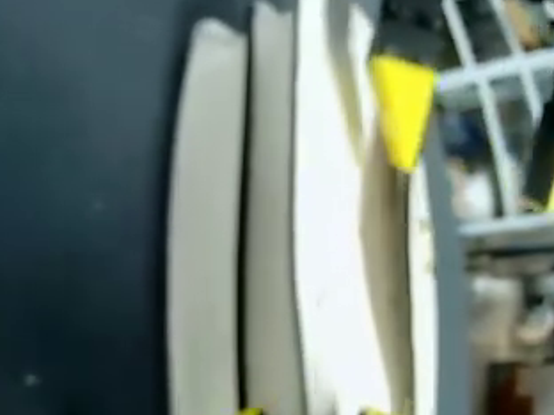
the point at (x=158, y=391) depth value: 11.3 cm
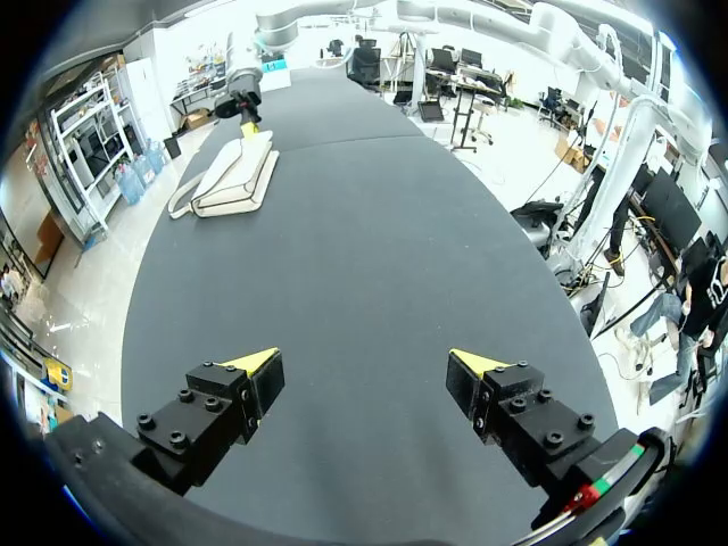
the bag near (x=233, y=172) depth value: 36.3 cm
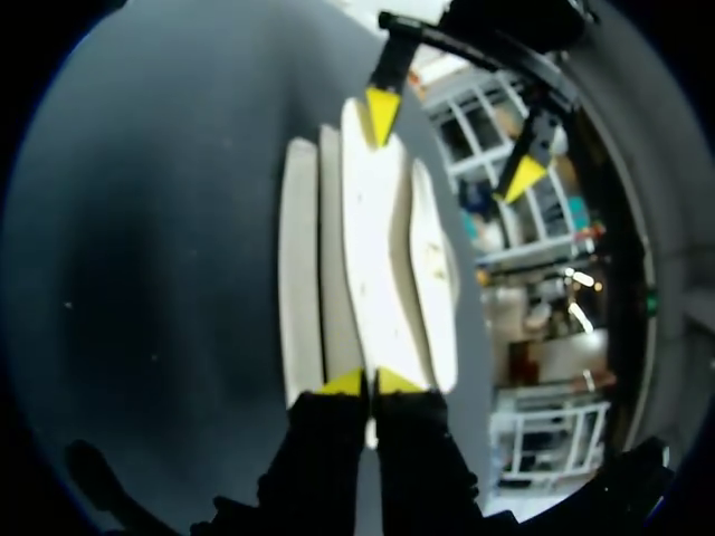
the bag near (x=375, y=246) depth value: 12.5 cm
